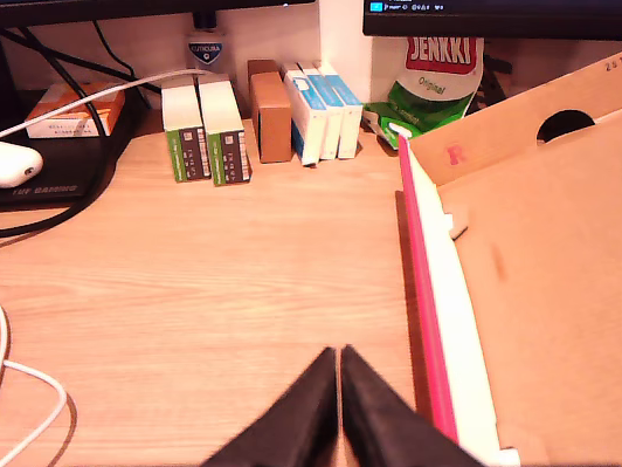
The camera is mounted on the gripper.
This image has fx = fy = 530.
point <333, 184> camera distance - 0.464 m.
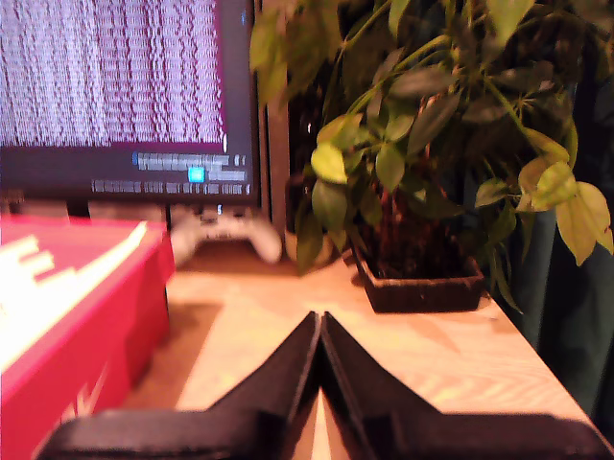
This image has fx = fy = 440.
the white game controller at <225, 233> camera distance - 0.606 m.
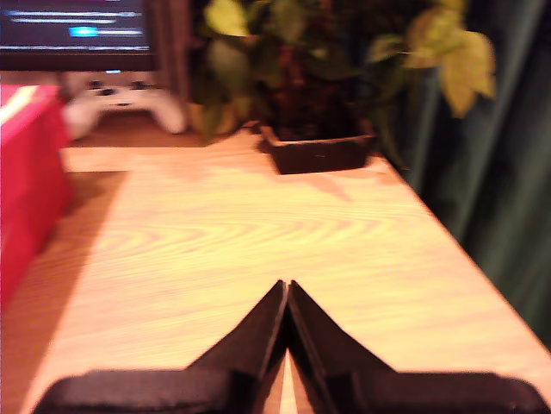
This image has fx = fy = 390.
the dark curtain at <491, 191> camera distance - 0.610 m.
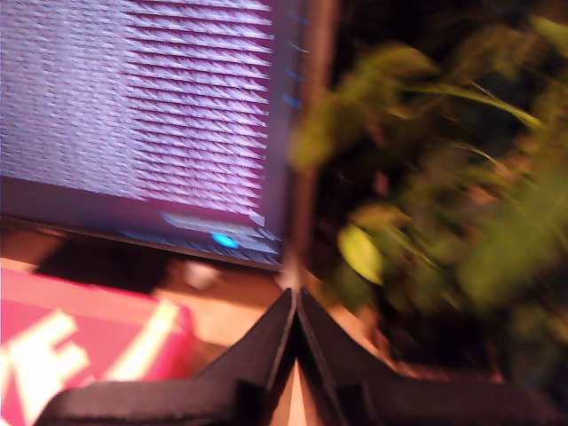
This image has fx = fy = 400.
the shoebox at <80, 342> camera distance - 0.354 m.
